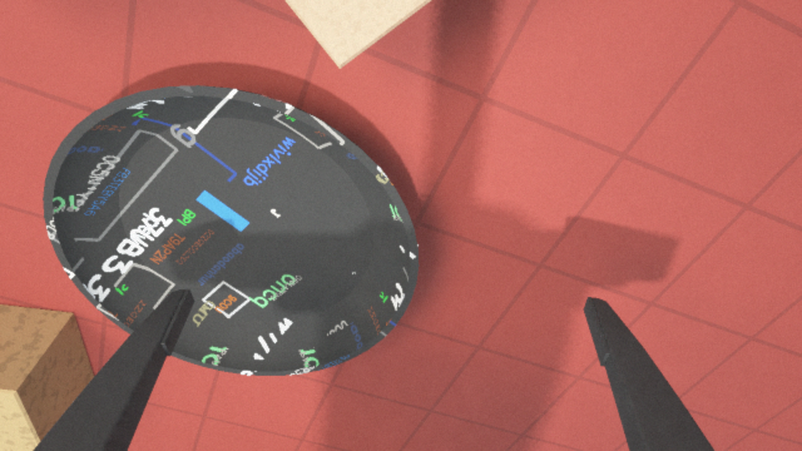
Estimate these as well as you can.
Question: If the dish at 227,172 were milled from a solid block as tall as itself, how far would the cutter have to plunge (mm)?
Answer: 14

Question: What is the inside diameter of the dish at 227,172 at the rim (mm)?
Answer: 107

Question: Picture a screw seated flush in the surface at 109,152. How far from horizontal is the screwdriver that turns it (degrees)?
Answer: 47

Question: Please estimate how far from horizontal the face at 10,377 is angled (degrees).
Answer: 90

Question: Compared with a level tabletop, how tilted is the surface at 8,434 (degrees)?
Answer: 0

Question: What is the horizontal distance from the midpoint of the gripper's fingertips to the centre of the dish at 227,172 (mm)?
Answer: 48

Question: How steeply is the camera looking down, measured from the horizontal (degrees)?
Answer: 54

